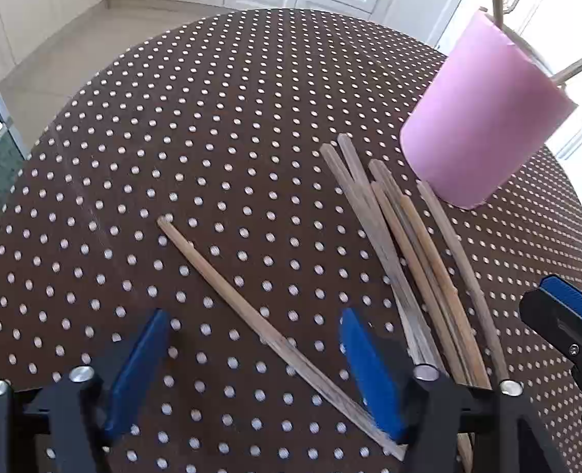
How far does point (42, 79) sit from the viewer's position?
983 millimetres

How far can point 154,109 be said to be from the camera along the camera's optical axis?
6.43 inches

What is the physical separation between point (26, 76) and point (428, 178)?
5.579ft

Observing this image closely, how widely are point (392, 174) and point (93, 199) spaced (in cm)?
16.7

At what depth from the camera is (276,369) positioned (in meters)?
0.119

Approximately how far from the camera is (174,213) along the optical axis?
0.137 metres

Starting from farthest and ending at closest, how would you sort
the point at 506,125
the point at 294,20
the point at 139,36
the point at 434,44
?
the point at 434,44 > the point at 139,36 > the point at 294,20 > the point at 506,125

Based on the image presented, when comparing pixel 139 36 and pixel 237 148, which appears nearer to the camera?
pixel 237 148

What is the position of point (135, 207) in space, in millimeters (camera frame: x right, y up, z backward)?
(-71, 14, -134)

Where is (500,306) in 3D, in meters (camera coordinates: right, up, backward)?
(0.132, -0.043, -0.164)

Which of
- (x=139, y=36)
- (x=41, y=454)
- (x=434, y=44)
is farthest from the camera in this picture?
(x=434, y=44)

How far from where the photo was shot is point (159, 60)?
0.186 meters

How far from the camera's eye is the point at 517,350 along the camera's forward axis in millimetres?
154

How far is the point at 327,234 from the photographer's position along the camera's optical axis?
0.154 metres

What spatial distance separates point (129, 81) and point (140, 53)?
0.124 ft

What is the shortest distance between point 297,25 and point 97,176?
23.3 centimetres

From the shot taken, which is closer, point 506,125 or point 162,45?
point 506,125

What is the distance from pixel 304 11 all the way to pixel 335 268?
0.285 meters

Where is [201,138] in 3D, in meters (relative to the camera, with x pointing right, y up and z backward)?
(-0.047, 0.053, -0.161)

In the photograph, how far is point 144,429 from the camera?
9.4 cm

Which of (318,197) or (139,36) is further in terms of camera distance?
(139,36)

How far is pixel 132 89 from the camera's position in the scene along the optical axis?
6.58 inches

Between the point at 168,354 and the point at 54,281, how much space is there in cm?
6.0
